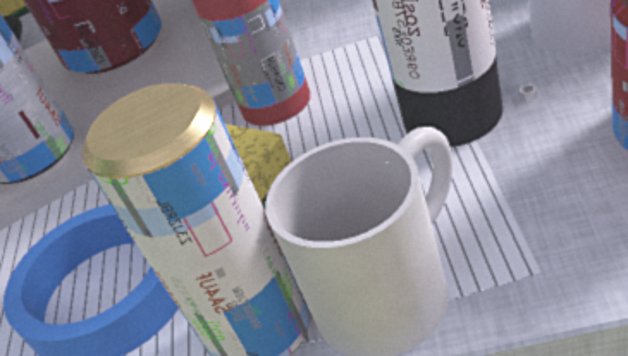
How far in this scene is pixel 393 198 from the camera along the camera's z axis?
0.354 meters

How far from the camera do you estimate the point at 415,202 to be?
11.92 inches

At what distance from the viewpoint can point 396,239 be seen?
0.299 m

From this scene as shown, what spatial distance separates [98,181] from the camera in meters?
0.283

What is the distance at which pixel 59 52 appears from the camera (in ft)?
1.931

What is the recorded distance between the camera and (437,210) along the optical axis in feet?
1.215

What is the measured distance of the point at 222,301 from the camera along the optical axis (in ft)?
1.040

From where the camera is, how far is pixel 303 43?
56.7 cm

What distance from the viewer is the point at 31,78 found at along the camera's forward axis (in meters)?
0.494
